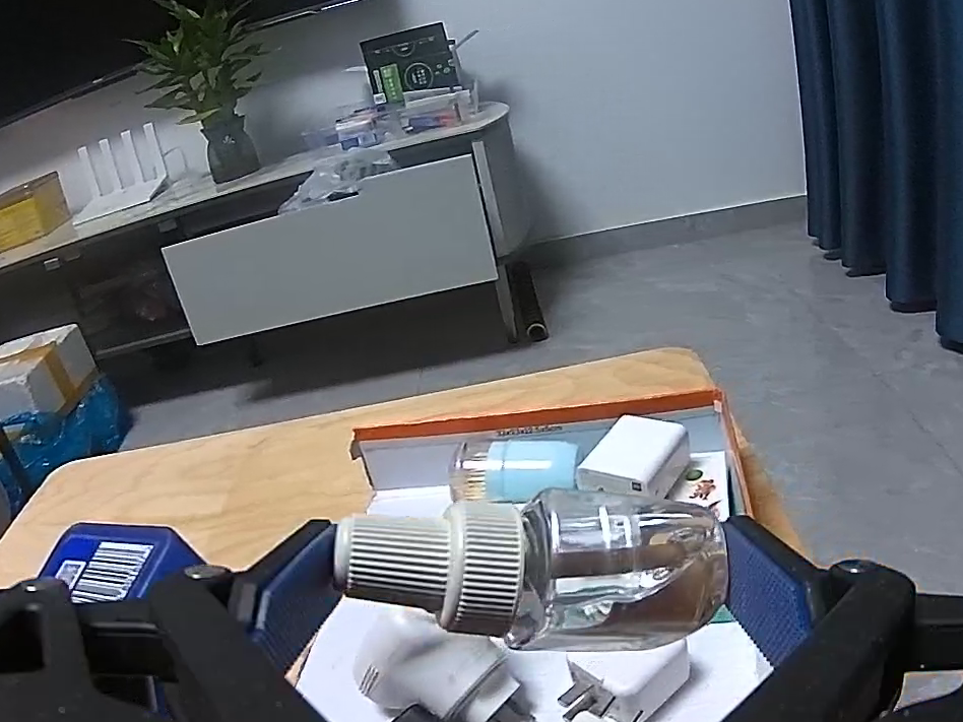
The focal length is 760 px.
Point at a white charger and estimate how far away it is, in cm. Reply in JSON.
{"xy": [641, 456], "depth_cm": 36.2}
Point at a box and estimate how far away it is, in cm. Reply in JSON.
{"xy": [31, 208], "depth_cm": 144.0}
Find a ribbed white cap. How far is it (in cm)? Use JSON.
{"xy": [460, 567], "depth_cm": 11.8}
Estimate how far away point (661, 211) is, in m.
1.76
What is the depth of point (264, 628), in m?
0.09
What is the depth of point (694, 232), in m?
1.78
